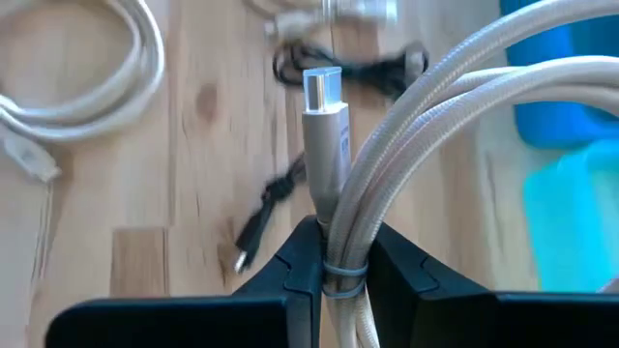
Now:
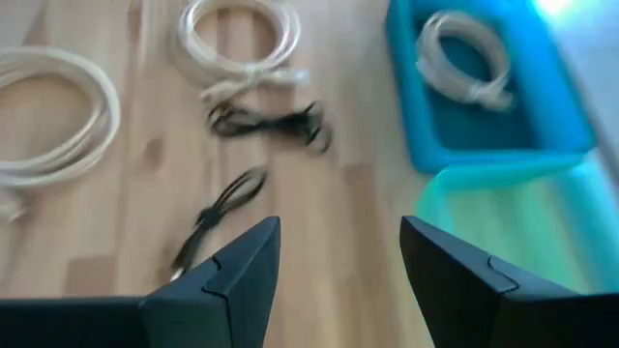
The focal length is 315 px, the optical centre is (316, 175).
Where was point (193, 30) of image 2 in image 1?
out of view
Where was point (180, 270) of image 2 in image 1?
[244, 251]
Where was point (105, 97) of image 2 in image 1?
[146, 26]
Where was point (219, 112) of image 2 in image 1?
[286, 53]
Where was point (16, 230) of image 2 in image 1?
[52, 192]
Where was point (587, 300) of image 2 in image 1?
on the gripper
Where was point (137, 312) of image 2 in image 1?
on the gripper
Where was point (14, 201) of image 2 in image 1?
[45, 157]
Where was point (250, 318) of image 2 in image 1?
on the gripper
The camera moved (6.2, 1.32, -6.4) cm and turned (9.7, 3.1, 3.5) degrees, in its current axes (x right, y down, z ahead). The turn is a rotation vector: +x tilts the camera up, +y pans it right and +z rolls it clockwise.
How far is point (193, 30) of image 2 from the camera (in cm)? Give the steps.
Same point in image 1: out of view, so can't triangulate
Estimated depth ≈ 37.0 cm
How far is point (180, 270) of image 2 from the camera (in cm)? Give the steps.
Same point in image 1: (244, 251)
Lens distortion: small
With the camera's turn undone = (244, 251) rotated by (-9.7, -3.1, -3.5) degrees = (228, 317)
Shift in x = 228 - 180 = 48 px
Pixels from centre = 228 - 316 = -88 px
Depth = (focal length · move right - pixels from centre · move ahead) / shift = (315 · 6.2 - (-88) · (-6.4)) / 48 = (1953 - 563.2) / 48 = 1389.8 / 48 = 29.0 cm
